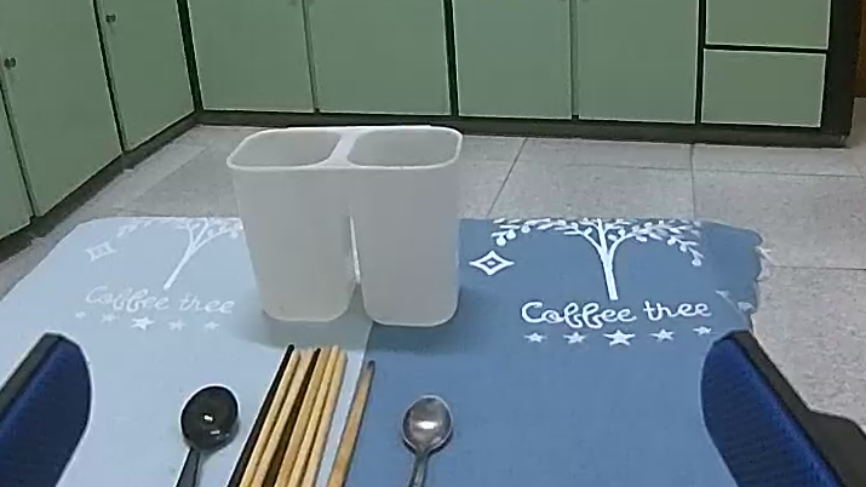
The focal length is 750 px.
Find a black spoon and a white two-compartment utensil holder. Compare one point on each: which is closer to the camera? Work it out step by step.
Black spoon: at (210, 417), depth ≈ 40.5 cm
White two-compartment utensil holder: at (310, 188), depth ≈ 46.8 cm
Depths: 40.5 < 46.8
Answer: black spoon
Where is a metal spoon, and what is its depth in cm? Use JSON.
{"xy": [425, 423], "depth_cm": 39.6}
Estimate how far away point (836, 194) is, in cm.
163.4
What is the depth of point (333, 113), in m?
2.403
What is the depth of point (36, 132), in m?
1.802
